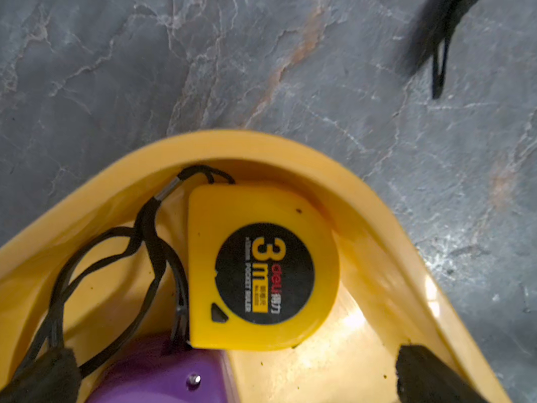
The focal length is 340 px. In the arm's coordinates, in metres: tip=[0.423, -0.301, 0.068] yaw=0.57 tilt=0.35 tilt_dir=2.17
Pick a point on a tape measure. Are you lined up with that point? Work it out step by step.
Tape measure: pixel (264, 260)
Going straight down, the gripper lands at: (229, 318)
Offset right in the image ≈ 0.013 m
Offset up in the image ≈ 0.020 m
Image right, in the arm's axes = (cos(yaw), sin(yaw)) = (cos(0.57), sin(0.57)) = (0.842, 0.540)
Image up, in the arm's axes = (-sin(yaw), cos(yaw)) = (-0.540, 0.842)
Move = offset right × image right + offset up × image up = 0.013 × (0.842, 0.540) + 0.020 × (-0.540, 0.842) = (0.000, 0.024) m
Target = tip + move = (0.423, -0.301) + (0.000, 0.024) = (0.423, -0.277) m
Length of the move = √(0.000² + 0.024²) = 0.024 m
Lined up (within 0.02 m)? 0.024 ≥ 0.02, so no
